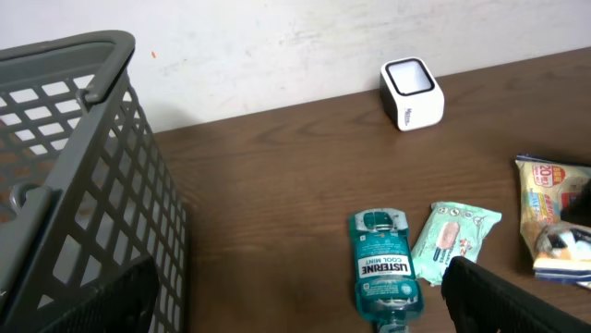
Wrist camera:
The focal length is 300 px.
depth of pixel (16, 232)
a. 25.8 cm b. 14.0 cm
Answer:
b
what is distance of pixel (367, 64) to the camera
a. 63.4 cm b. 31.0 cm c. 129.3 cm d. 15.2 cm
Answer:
a
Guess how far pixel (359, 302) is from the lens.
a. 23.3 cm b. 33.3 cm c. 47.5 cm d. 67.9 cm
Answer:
b
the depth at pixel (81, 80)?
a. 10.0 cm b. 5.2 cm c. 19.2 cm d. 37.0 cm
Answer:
d
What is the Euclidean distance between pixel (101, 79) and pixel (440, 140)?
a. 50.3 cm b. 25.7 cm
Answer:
a
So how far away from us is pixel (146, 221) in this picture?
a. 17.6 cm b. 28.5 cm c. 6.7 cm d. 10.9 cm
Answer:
b
